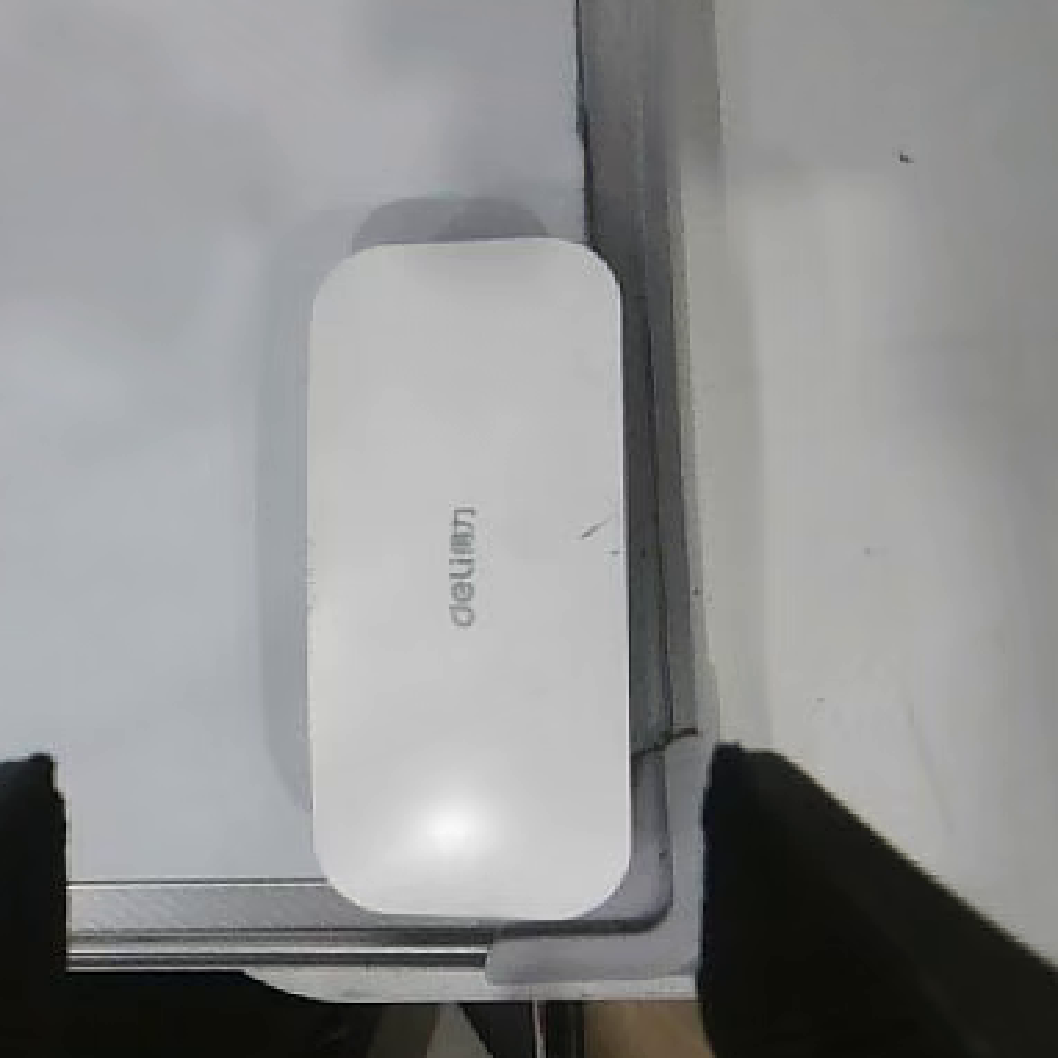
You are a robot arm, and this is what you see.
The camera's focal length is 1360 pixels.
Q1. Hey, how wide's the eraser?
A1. 6.3 centimetres.

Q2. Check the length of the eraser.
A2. 13.7 centimetres.

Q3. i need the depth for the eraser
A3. 26.6 centimetres.

